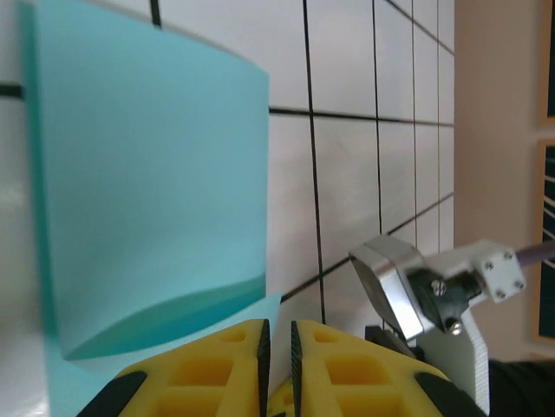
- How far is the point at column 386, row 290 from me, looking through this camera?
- Roughly 0.150 m.
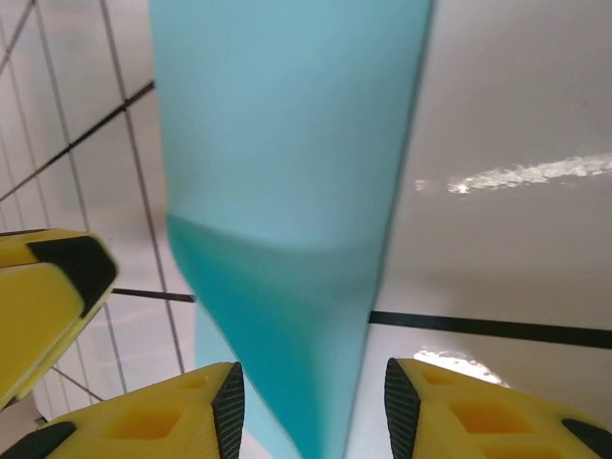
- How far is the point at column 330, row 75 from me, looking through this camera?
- Roughly 0.111 m.
